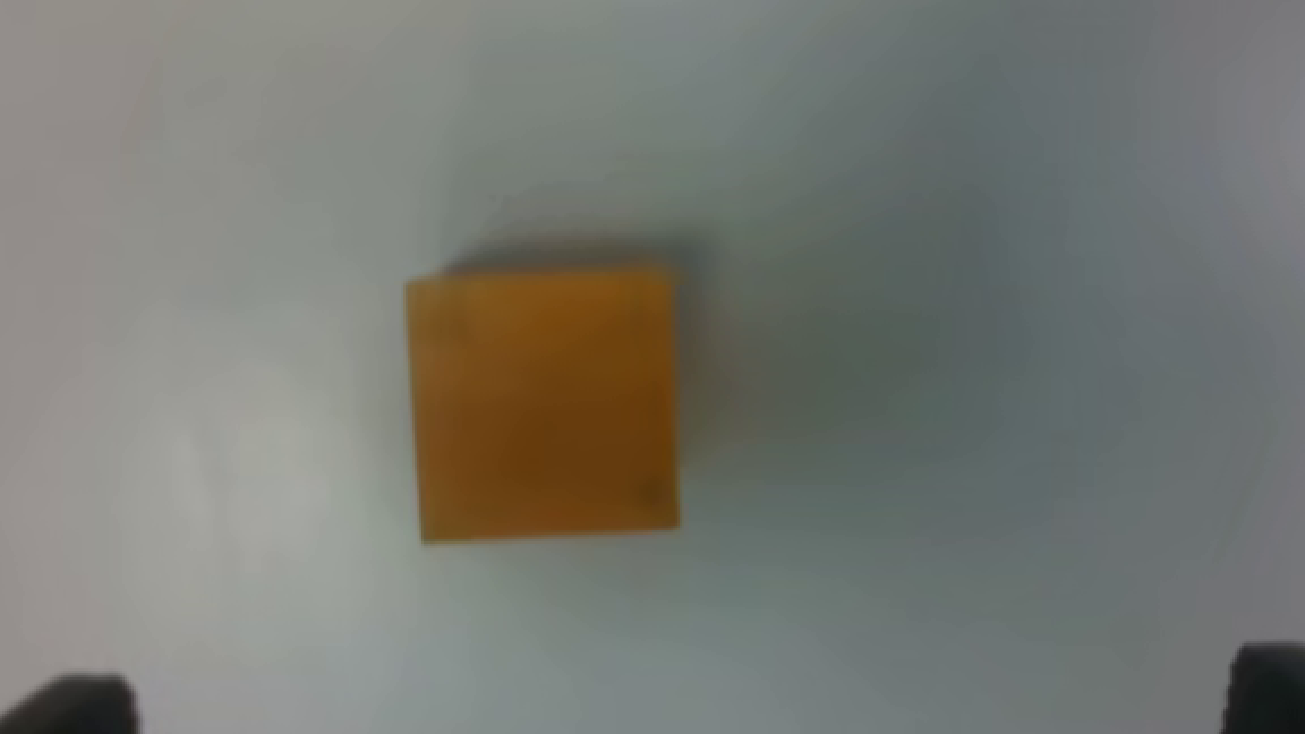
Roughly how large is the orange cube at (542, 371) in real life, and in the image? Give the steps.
True span ≈ 3.9 cm
Endpoints: (538, 268), (550, 533)
Apparent span = √((550 − 538)² + (533 − 268)²) = 265 px
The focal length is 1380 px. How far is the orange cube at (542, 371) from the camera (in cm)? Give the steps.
Distance = focal length × true span / apparent span = 1380 × 3.9 / 265 = 20.3 cm
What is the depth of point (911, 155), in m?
0.236
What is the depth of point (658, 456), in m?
0.202
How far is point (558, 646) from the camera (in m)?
0.240
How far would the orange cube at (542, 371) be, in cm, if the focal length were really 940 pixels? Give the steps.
Distance = focal length × true span / apparent span = 940 × 3.9 / 265 = 13.8 cm
